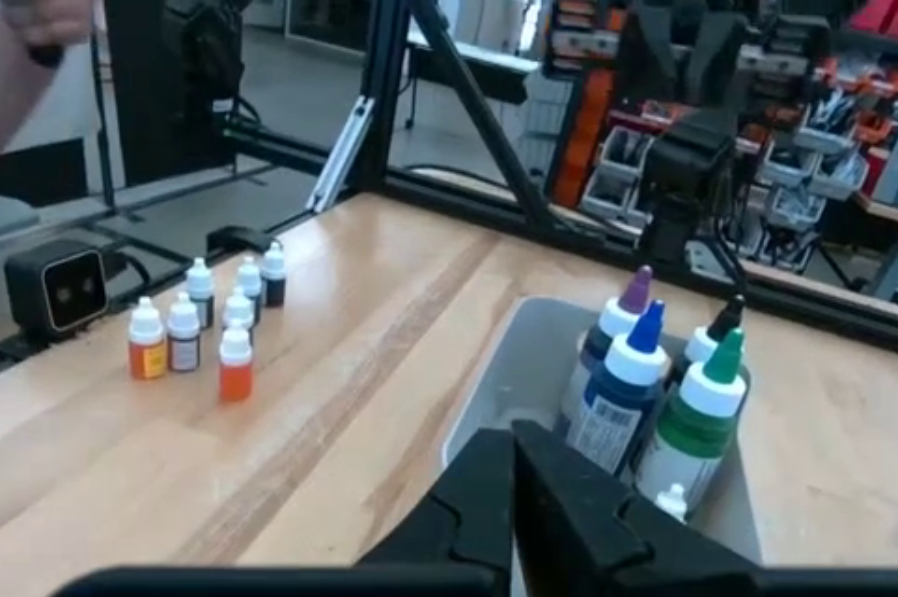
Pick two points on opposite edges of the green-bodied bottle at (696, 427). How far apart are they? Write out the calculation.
Actual span ≈ 8.8 cm
Edge pixels: (664, 492), (742, 335)
Apparent span = sqrt((742 - 664)^2 + (492 - 335)^2) = 175 px
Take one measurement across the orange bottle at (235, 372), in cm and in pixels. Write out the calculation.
Actual span ≈ 4.6 cm
Edge pixels: (235, 321), (235, 400)
Apparent span = 400 - 321 = 79 px
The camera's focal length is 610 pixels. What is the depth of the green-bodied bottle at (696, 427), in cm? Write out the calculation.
Distance = focal length * actual span / apparent span = 610 * 8.8 / 175 = 30.7 cm
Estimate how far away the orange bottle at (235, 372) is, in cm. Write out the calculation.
Distance = focal length * actual span / apparent span = 610 * 4.6 / 79 = 35.5 cm
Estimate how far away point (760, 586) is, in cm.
3.5
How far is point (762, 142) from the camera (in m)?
1.954
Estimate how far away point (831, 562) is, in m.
0.336
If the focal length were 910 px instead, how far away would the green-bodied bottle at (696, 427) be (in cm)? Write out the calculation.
Distance = focal length * actual span / apparent span = 910 * 8.8 / 175 = 45.8 cm
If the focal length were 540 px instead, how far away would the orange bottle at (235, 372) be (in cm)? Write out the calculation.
Distance = focal length * actual span / apparent span = 540 * 4.6 / 79 = 31.4 cm
